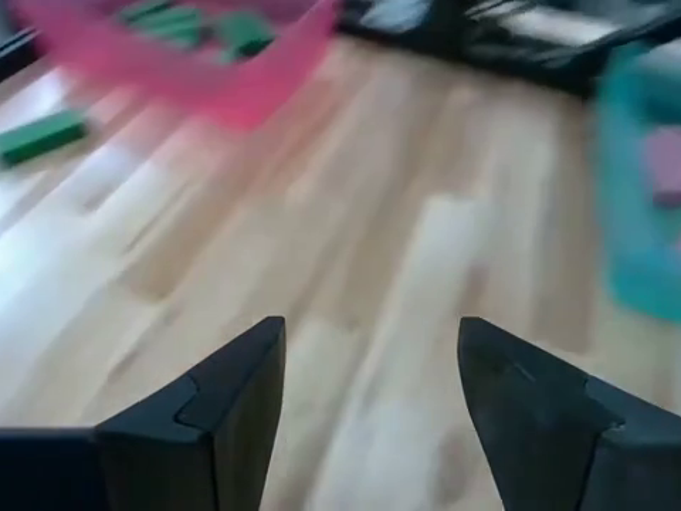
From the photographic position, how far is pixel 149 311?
0.948 ft

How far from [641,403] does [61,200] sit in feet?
1.251

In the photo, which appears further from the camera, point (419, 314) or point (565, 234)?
point (565, 234)

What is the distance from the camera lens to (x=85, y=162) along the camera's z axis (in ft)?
1.216

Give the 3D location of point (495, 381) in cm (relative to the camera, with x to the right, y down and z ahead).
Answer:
(2.9, 2.4, 8.7)

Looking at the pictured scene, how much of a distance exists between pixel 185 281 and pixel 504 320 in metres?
0.213

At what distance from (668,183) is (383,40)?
317mm

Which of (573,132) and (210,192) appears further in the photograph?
(573,132)

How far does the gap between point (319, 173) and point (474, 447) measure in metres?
0.235

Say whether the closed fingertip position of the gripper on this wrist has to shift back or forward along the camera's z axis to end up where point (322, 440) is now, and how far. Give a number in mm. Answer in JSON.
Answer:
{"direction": "forward", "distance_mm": 138}

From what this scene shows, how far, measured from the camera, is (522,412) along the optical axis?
0.254 feet

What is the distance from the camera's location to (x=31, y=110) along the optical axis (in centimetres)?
40.9

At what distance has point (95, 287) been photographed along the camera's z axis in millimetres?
298

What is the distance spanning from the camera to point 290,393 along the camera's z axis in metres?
0.262

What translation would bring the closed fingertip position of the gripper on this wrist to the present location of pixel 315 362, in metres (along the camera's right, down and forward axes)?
(-0.024, 0.044, 0.166)

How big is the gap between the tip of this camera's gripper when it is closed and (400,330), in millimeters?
189

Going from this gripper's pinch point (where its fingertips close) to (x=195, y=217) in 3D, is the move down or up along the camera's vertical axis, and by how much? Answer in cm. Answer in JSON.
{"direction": "up", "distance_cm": 4.8}

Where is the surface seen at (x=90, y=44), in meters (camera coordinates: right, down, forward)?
(-0.219, -0.184, 0.397)

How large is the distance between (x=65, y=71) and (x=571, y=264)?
19.40 inches

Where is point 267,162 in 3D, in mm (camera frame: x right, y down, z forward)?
(-62, -78, 387)

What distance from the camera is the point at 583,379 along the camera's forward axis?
7.4cm

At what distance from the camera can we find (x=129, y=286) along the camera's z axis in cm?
30.0

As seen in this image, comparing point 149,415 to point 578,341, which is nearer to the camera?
point 149,415

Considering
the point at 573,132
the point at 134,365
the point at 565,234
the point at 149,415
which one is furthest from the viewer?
the point at 573,132

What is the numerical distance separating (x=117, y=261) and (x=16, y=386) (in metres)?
0.095

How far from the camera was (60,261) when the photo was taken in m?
0.308

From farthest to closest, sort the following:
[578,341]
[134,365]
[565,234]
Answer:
[565,234], [578,341], [134,365]
